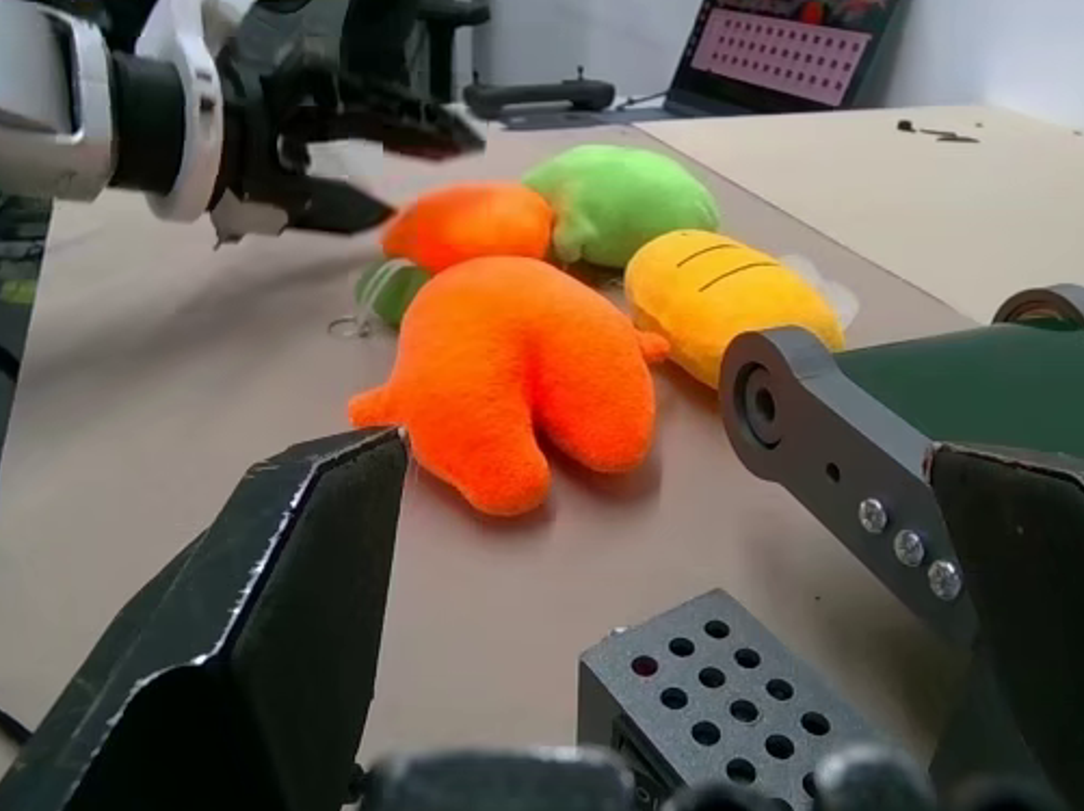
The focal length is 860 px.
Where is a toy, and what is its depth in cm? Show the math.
Location: (468, 223)
Opposite edges: (380, 236), (554, 215)
Apparent size = √((554 − 380)² + (236 − 215)²) = 175 px
True size ≈ 8.1 cm
Depth = focal length × true size / apparent size = 860 × 8.1 / 175 = 39.8 cm
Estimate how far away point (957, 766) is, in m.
0.182
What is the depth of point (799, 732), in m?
0.170
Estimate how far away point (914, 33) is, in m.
0.871
